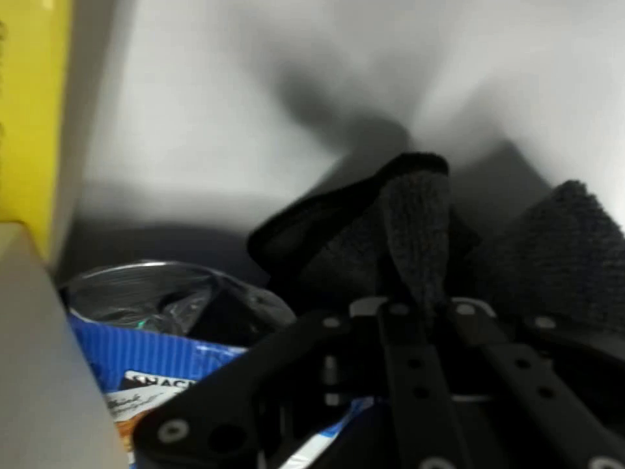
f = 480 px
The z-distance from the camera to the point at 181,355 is 18 cm.
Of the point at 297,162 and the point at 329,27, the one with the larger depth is the point at 297,162.
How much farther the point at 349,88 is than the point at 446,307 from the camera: 3 cm.
